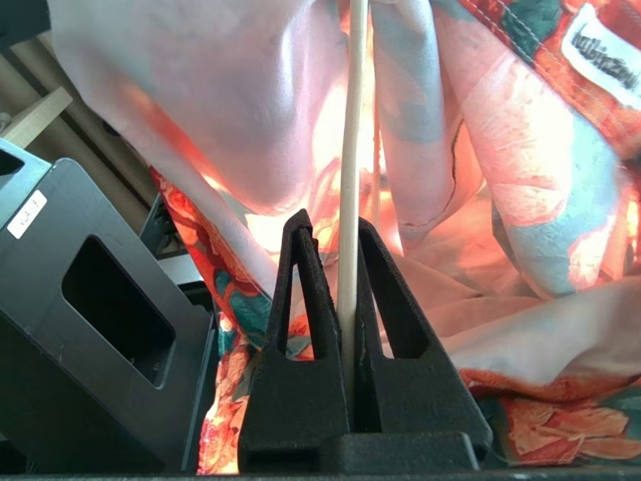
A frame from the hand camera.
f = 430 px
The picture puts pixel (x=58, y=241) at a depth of 12.0 inches.
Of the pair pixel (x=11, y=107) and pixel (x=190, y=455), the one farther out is pixel (x=11, y=107).
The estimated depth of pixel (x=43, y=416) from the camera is 12.5 inches.
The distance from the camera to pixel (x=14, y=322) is 10.1 inches.
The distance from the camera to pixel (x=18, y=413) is 12.4 inches.
